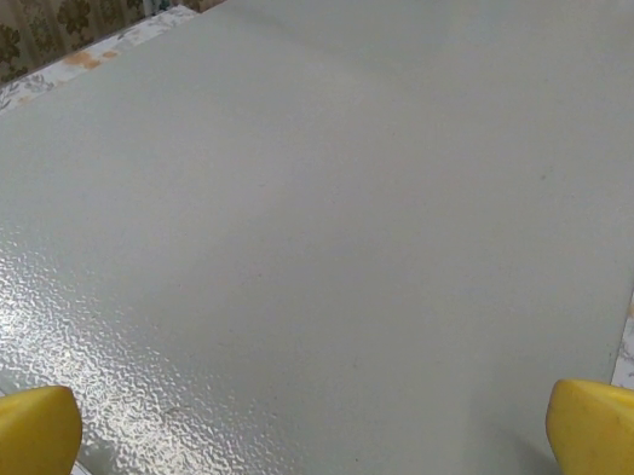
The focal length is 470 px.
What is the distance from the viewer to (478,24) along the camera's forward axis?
24.4cm

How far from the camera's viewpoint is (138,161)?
0.156 m

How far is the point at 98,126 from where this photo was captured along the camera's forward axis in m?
0.165

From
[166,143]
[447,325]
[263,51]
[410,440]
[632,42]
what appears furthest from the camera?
[632,42]

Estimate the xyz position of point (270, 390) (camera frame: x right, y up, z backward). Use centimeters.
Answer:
(-1.1, -3.6, -11.3)

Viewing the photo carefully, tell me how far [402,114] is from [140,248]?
0.369 feet

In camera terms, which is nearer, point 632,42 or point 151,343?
point 151,343

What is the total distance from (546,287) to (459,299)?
1.13 inches

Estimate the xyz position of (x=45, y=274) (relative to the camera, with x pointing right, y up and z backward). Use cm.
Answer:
(-7.3, -1.0, -12.5)

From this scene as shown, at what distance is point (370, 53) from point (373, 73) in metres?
0.016

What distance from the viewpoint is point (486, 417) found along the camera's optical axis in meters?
0.114

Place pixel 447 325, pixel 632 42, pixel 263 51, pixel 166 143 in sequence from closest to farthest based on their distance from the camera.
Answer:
1. pixel 447 325
2. pixel 166 143
3. pixel 263 51
4. pixel 632 42

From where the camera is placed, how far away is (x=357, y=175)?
0.163 meters

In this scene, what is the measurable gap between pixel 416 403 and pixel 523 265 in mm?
59

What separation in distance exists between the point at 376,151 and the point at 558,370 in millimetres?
91

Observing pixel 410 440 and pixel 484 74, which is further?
pixel 484 74

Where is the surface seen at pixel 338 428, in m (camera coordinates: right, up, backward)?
(0.005, -0.044, -0.109)

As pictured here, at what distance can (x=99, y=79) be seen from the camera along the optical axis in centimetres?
18.2

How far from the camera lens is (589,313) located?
13.6 centimetres

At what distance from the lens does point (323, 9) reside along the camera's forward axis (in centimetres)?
23.7

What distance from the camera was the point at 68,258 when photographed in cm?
12.9

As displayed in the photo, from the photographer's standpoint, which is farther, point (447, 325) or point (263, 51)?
point (263, 51)

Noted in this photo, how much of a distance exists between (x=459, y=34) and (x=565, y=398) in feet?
0.651
